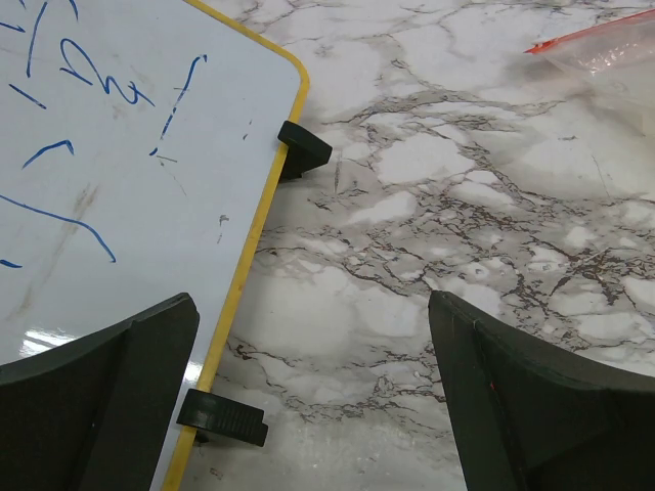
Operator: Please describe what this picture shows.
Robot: A whiteboard with a yellow edge and blue handwriting lies on a marble-patterned surface, with two black pieces at its edge, part of a clear plastic bag at the upper right, and two dark gripper fingers in the foreground.
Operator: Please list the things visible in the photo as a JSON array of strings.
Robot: ["whiteboard with yellow edge", "blue handwriting", "two black pieces at the board's edge", "clear plastic bag with red strip", "marble-patterned surface", "two dark gripper fingers"]
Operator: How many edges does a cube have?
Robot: Twelve edges
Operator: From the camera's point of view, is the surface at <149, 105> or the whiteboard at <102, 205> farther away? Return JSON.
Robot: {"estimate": "surface at <149, 105>"}
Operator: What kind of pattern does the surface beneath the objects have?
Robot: A marble-like veined pattern
